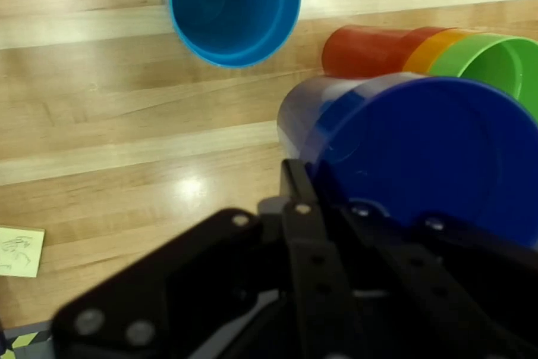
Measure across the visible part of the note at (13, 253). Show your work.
Real span ≈ 5.2 cm
Edges: (11, 276), (16, 227)
Span in pixels = √((16 − 11)² + (276 − 227)²) = 49 px
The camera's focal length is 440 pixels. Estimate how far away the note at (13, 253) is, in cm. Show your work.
Distance = focal length × real span ÷ span in pixels = 440 × 5.2 ÷ 49 = 46.7 cm
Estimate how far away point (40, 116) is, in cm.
42.1
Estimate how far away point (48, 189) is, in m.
0.448
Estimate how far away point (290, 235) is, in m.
0.111
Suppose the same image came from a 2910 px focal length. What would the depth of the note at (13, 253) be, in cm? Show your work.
Distance = focal length × real span ÷ span in pixels = 2910 × 5.2 ÷ 49 = 308.8 cm
